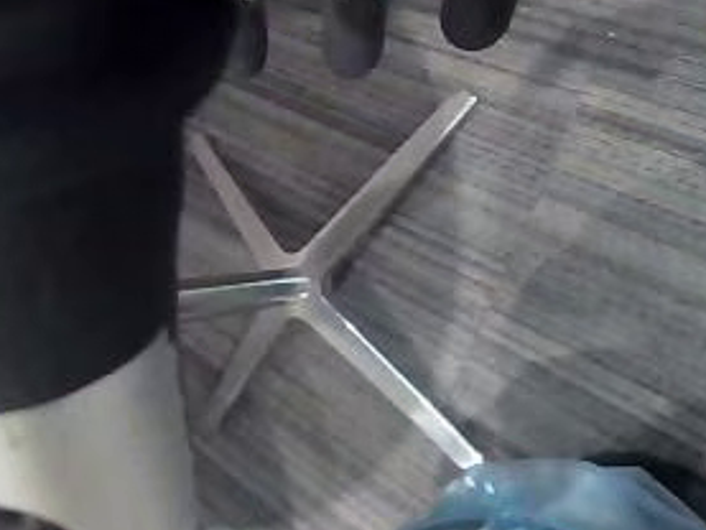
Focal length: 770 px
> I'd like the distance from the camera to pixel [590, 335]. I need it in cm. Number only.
66.1
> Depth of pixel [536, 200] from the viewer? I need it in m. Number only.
0.676
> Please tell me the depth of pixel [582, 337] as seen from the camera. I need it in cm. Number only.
66.5
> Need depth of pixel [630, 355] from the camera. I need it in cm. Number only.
64.8
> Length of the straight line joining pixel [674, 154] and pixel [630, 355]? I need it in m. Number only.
0.157
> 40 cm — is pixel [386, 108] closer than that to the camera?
no
